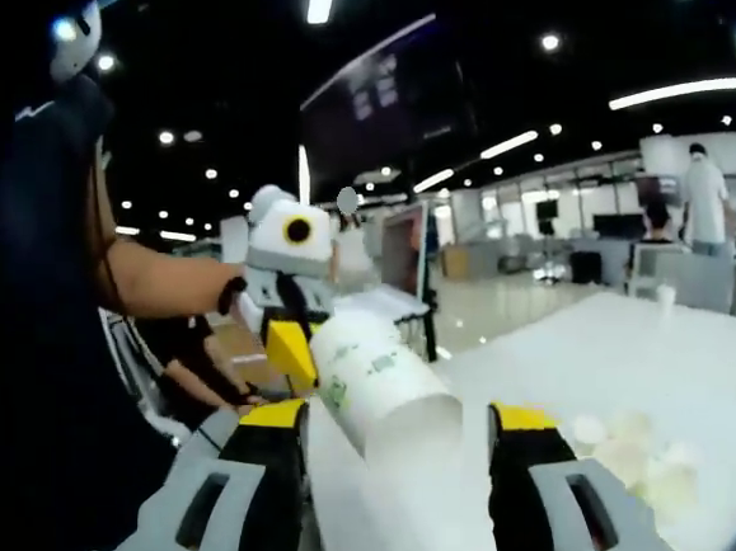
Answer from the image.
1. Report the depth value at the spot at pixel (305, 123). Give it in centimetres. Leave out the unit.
84.2
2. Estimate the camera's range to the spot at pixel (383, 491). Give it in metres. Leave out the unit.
0.275
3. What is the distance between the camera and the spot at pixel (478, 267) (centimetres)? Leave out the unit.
509.1
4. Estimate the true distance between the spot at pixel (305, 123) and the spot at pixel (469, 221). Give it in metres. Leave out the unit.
5.548
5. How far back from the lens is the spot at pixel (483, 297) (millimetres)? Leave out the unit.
4011
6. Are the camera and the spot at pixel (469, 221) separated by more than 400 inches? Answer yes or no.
no
